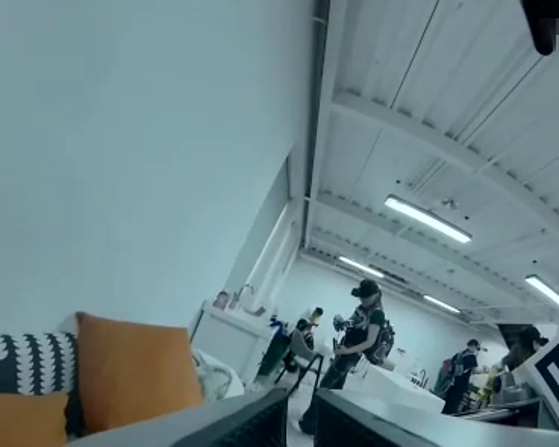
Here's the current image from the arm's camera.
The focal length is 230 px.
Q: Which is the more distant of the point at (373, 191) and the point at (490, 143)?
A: The point at (373, 191).
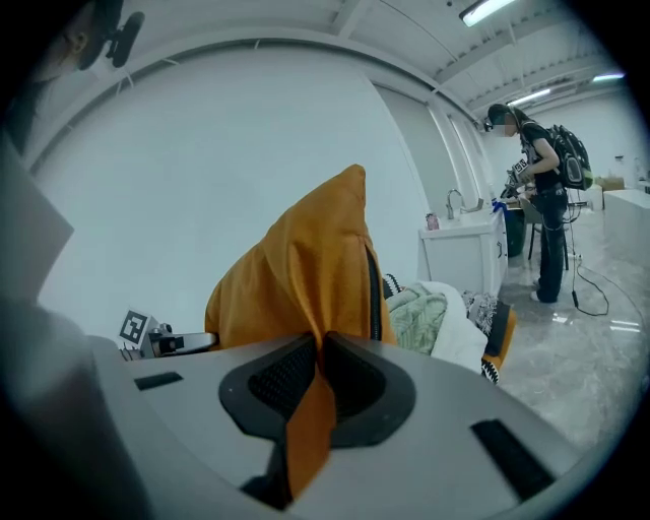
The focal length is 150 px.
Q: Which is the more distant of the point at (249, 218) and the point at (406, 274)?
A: The point at (406, 274).
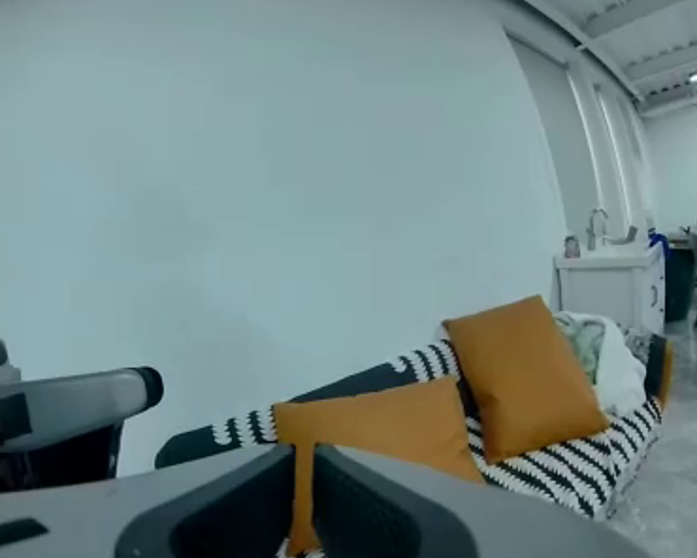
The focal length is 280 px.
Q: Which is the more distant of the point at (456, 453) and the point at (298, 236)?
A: The point at (298, 236).
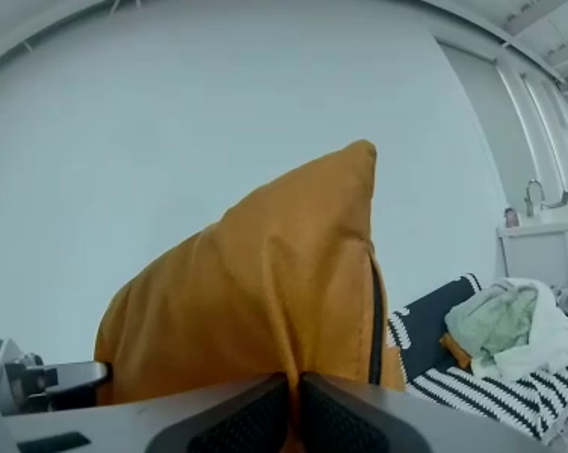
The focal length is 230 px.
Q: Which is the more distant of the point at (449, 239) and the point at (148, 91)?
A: The point at (449, 239).
